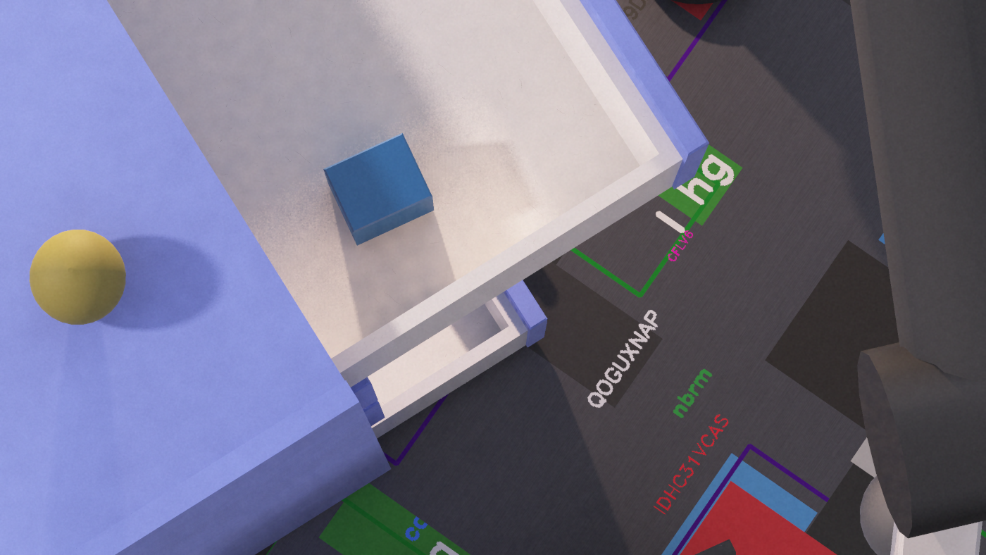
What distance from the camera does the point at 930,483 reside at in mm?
1040

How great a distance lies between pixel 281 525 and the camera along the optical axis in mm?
1553

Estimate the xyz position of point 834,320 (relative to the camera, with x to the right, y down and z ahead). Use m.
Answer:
(0.212, 0.026, 1.653)

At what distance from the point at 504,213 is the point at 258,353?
173 mm

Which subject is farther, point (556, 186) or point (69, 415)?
point (556, 186)

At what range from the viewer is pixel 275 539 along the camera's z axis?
1.611m

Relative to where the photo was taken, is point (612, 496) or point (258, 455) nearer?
point (258, 455)

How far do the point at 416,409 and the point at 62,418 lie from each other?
1.396ft

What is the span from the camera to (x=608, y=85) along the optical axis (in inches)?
50.31

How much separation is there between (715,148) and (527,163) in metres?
0.361

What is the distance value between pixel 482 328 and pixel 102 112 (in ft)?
1.491

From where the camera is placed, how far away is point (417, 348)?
163.2cm

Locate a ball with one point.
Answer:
(77, 277)

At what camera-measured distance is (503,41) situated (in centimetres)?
133.8

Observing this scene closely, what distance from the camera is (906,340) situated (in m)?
1.059

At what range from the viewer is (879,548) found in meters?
1.364

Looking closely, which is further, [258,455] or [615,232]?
[615,232]

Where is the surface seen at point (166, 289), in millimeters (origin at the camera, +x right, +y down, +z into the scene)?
(-149, 6, 1216)
